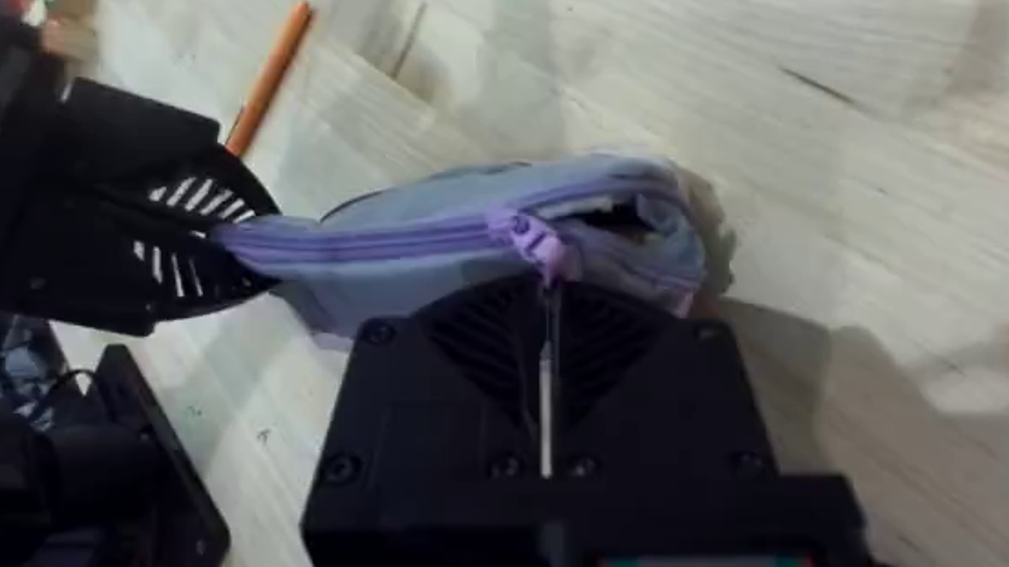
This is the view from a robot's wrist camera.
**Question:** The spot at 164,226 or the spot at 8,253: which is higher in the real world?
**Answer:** The one that's higher is the spot at 8,253.

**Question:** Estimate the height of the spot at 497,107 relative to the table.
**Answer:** Relative to the table, the height of the spot at 497,107 is 0.0 centimetres.

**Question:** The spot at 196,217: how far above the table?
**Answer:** The spot at 196,217 is 10.8 centimetres above the table.

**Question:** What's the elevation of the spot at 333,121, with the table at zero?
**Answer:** Measured up from the table, the spot at 333,121 is at 0.0 centimetres.

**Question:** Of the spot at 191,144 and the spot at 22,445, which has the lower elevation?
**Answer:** The one that's lower is the spot at 22,445.

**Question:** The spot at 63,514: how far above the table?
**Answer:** Relative to the table, the height of the spot at 63,514 is 6.4 centimetres.

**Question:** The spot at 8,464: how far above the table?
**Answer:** Relative to the table, the height of the spot at 8,464 is 9.7 centimetres.

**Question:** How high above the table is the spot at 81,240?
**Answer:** The spot at 81,240 is 14.8 centimetres above the table.

